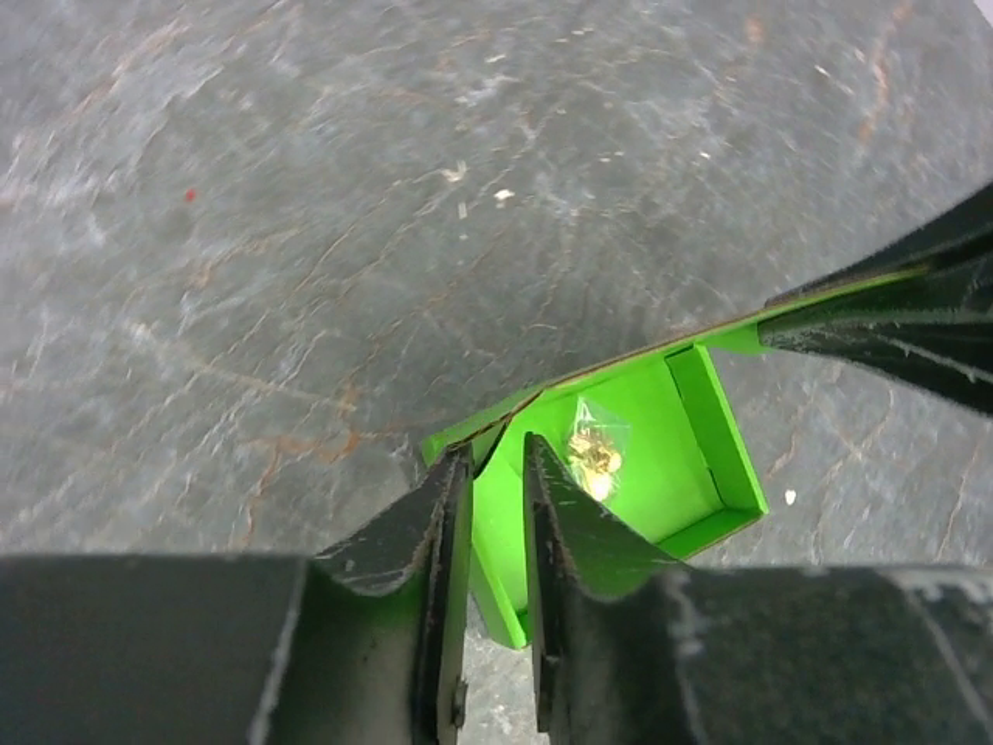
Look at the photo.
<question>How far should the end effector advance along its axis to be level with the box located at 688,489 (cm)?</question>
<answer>~5.4 cm.</answer>
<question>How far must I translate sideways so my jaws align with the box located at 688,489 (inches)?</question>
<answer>3.3 in to the right.</answer>
